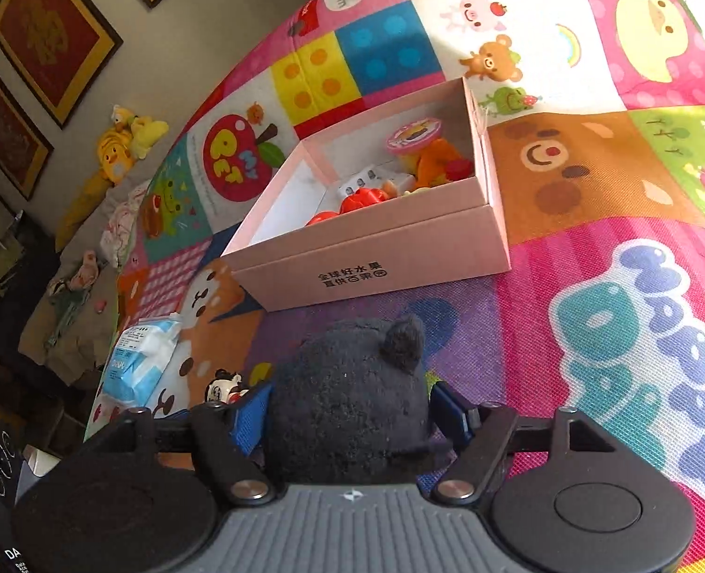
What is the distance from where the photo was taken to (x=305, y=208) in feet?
1.18

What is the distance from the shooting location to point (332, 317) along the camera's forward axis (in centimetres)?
25.1

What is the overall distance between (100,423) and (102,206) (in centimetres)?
148.2

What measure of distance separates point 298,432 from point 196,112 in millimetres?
582

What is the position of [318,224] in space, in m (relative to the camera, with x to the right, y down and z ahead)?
(-0.020, -0.037, 0.206)

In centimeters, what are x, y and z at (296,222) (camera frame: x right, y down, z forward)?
(-5.6, -6.4, 34.1)

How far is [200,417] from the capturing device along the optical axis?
8.2 cm

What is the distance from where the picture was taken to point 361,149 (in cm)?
36.2

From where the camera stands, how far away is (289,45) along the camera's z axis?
368 mm

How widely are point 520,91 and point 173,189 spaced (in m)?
0.54

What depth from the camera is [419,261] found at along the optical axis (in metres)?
0.20

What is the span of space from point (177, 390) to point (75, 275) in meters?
1.83

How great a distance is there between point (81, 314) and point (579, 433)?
1.70m

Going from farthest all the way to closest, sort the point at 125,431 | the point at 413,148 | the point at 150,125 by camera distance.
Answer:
1. the point at 150,125
2. the point at 413,148
3. the point at 125,431

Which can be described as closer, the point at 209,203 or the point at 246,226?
the point at 246,226

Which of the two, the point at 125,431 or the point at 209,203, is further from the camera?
the point at 209,203

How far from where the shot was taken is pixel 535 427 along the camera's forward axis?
0.08 metres

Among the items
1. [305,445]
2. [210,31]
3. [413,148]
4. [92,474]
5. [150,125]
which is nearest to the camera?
[92,474]

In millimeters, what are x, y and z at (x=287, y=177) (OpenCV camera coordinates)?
(-66, -112, 340)

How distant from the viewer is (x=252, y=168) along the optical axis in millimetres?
456

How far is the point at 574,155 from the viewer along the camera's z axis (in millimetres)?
226

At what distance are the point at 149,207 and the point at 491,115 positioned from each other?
58.7 cm

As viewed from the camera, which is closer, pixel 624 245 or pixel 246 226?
pixel 624 245
